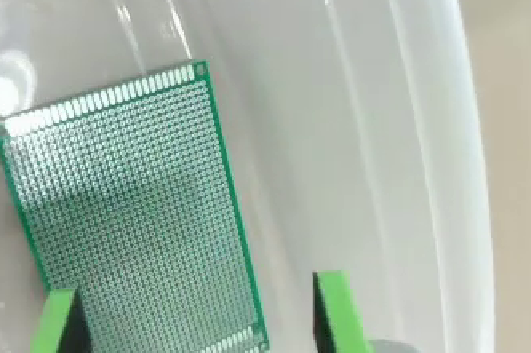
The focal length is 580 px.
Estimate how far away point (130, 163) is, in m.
0.212
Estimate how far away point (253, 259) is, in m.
0.241
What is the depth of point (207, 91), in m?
0.217
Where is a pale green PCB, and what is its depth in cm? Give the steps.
Location: (138, 234)
Opposite edges: (40, 276), (241, 215)
Size in the image = √((241 − 40)² + (276 − 215)²) = 210 px
True size ≈ 8.3 cm
Depth = focal length × true size / size in the image = 580 × 8.3 / 210 = 22.9 cm
